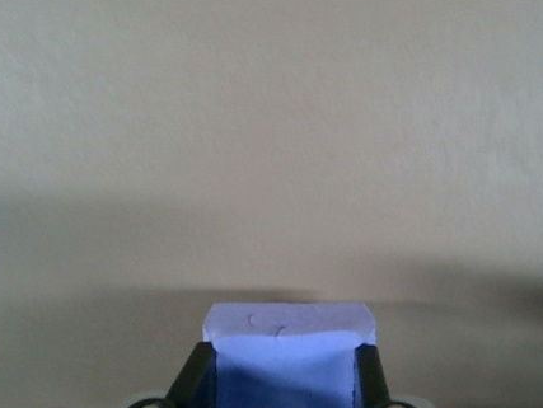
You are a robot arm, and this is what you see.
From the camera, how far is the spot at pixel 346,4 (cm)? 24.5 cm
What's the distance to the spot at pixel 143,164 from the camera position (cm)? 25.3 cm
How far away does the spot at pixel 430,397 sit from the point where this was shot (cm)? 25.6 cm
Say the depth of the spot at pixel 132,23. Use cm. 24.8 cm
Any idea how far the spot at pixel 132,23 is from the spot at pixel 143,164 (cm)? 7.0 cm
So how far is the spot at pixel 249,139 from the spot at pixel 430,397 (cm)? 16.6 cm
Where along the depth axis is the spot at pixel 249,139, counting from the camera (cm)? 25.0 cm
